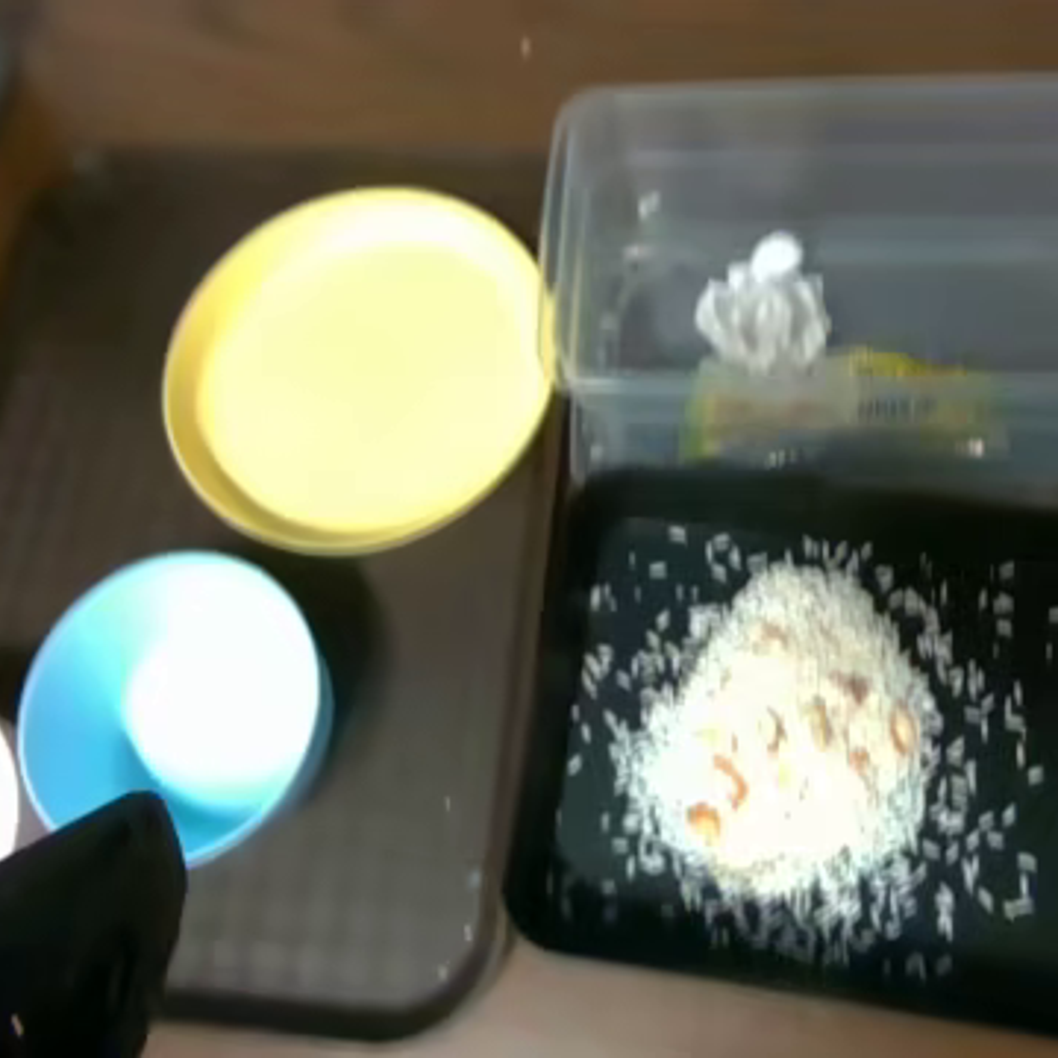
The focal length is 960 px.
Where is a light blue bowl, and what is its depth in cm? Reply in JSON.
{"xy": [189, 606], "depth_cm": 40.2}
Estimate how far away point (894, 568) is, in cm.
40.5
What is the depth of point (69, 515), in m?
0.45
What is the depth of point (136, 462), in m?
0.45
